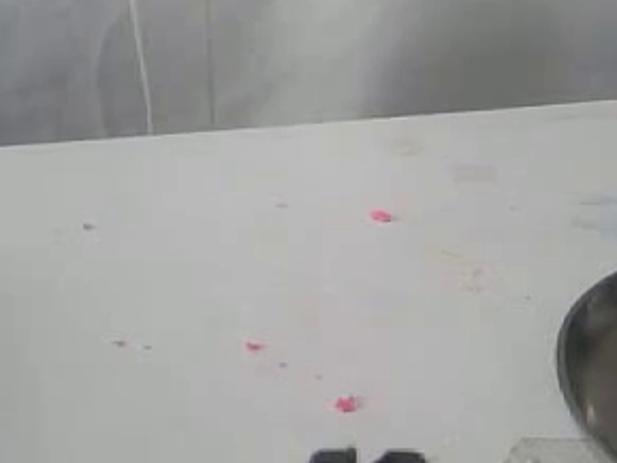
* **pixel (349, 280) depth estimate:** 51.8 cm
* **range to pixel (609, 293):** 48.5 cm
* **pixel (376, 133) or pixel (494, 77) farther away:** pixel (494, 77)
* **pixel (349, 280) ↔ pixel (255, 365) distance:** 8.9 cm
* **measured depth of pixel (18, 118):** 75.6 cm
